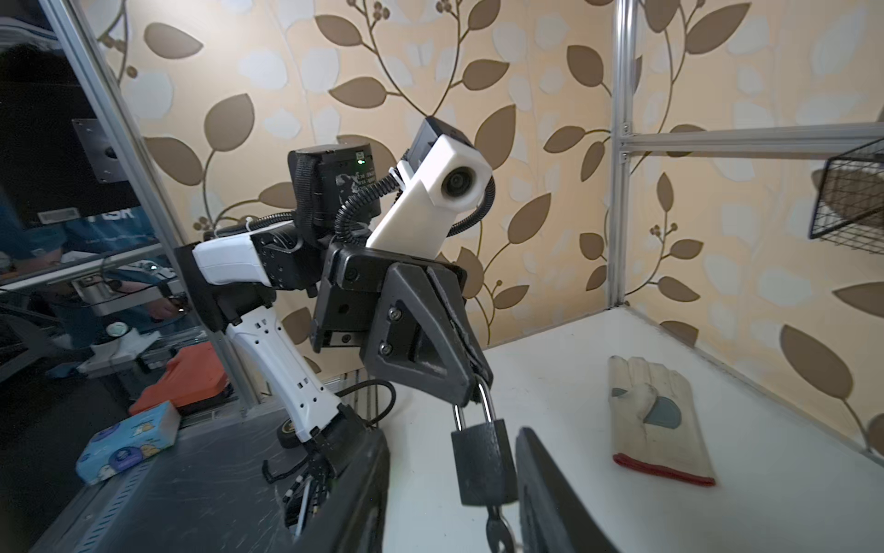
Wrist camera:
(1) Relative to the TCP, is the padlock at 480,444 off to the right? Write 1 for yes and 0 for no.
Solution: 1
(2) In gripper-forward terms, how far away is the padlock at 480,444 from the tips, in cm?
Solution: 2.6
